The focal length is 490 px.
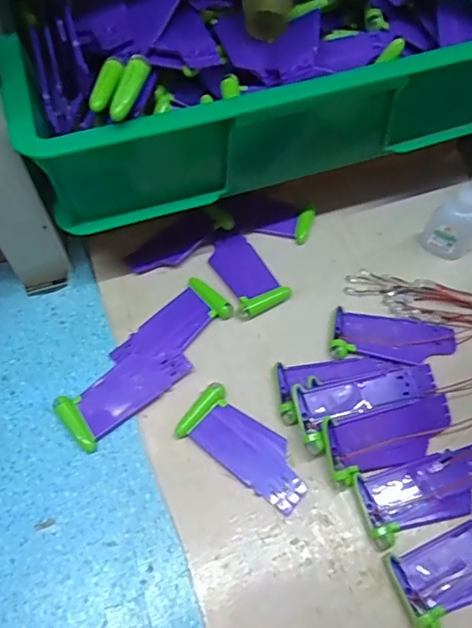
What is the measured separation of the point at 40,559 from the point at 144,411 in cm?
10.5

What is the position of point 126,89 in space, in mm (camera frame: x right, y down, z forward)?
(-61, -124, 273)

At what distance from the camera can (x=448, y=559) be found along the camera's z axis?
28.8 centimetres

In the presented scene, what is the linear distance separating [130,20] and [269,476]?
0.312 meters

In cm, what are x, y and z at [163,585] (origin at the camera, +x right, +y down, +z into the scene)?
(-4.2, 15.6, 28.5)

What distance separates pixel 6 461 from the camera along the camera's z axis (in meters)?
0.322

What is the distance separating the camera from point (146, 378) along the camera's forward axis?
345 millimetres

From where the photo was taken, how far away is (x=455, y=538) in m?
0.295

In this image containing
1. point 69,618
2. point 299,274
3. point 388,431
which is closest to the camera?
point 69,618

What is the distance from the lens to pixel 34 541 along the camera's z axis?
0.977ft

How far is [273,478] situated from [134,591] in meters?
0.103

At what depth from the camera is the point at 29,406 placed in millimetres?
342

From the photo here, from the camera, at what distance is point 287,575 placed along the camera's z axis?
0.946 ft

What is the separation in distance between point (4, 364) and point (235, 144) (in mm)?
226

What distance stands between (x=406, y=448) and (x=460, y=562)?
0.226 feet

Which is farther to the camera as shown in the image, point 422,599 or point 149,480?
point 149,480

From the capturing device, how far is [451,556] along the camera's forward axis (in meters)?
0.289

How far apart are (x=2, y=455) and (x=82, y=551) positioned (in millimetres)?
84

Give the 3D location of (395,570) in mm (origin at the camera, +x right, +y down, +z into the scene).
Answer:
(92, 148, 285)

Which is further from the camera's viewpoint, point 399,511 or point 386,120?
point 386,120

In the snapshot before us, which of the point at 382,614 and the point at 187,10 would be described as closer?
the point at 382,614

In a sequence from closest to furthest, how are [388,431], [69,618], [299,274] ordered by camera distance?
[69,618] < [388,431] < [299,274]

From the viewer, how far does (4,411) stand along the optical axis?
0.339m
